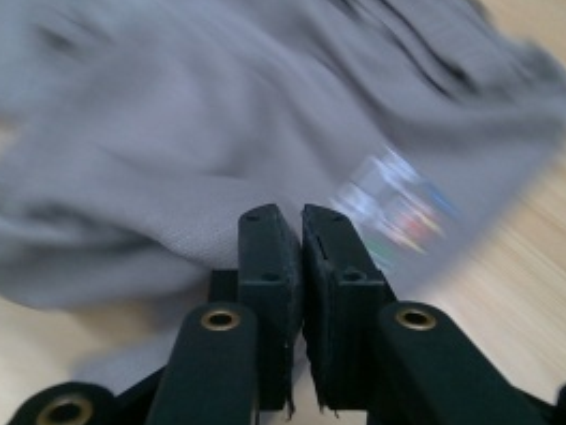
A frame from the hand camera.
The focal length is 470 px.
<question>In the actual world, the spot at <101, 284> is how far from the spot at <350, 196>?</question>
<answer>About 10.9 centimeters.</answer>
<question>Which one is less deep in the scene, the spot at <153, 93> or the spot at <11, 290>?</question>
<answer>The spot at <11, 290>.</answer>
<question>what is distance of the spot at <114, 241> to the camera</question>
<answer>About 17.2 centimeters.</answer>
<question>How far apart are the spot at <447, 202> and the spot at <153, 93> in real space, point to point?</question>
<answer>About 14.2 centimeters.</answer>
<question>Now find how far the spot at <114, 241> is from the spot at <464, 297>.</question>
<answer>About 14.4 centimeters.</answer>
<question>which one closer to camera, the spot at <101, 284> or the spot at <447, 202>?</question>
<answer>The spot at <101, 284>.</answer>
